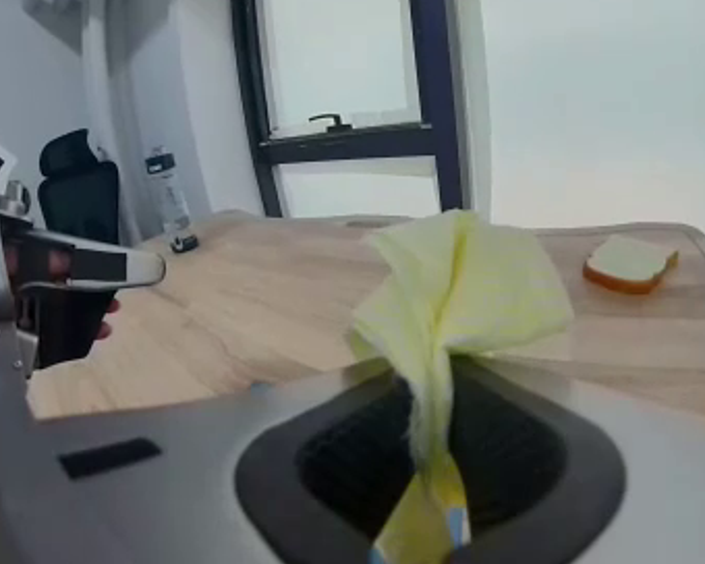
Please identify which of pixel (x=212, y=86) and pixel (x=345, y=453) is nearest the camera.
pixel (x=345, y=453)
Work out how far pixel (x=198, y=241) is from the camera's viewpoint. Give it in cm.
82.6 centimeters
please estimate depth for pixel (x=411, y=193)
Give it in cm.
104.5 centimeters
